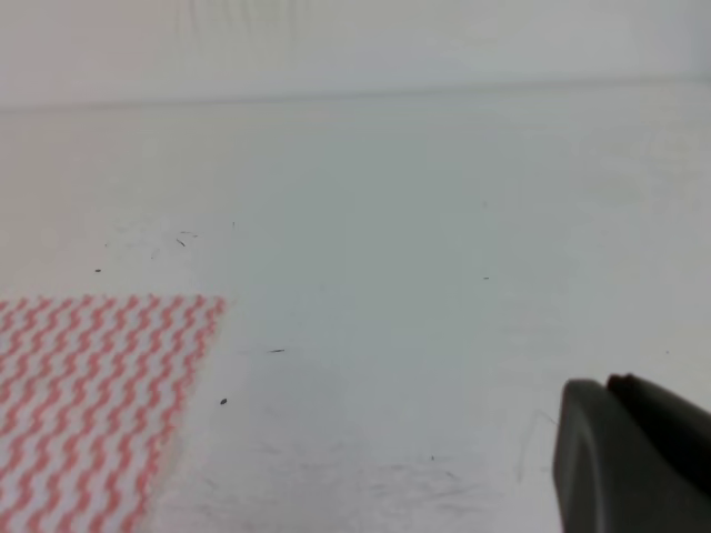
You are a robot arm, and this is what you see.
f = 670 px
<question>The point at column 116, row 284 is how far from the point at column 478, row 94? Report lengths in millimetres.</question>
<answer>Straight line: 417 millimeters.</answer>
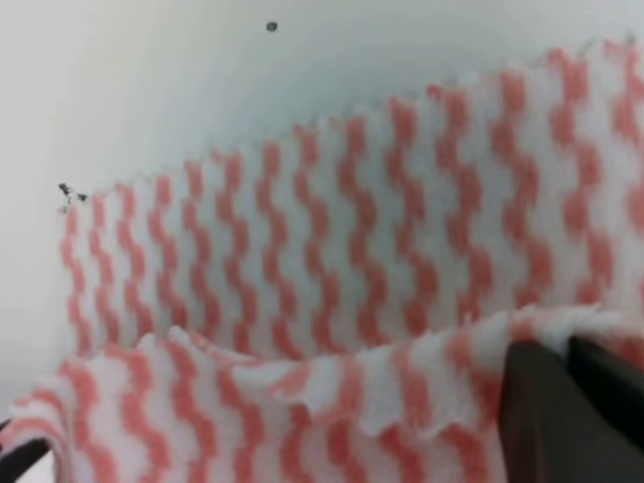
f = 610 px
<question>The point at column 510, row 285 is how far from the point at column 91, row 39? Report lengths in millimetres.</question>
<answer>Straight line: 177 millimeters.</answer>
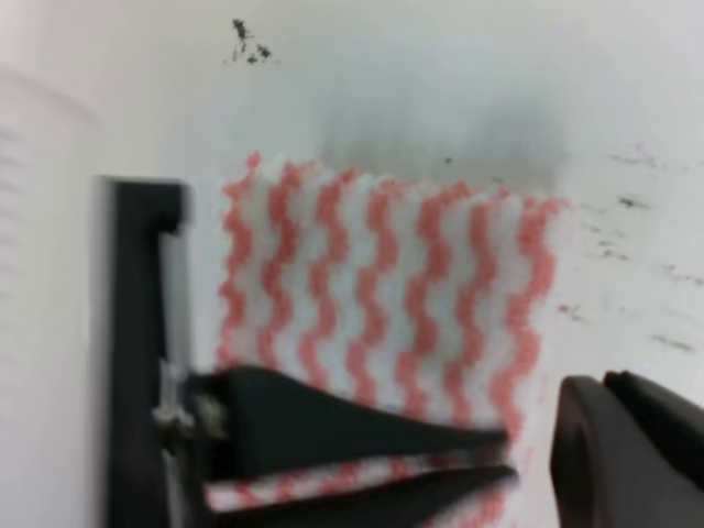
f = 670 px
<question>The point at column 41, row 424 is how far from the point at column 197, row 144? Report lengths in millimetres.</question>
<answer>Straight line: 122 millimeters.</answer>
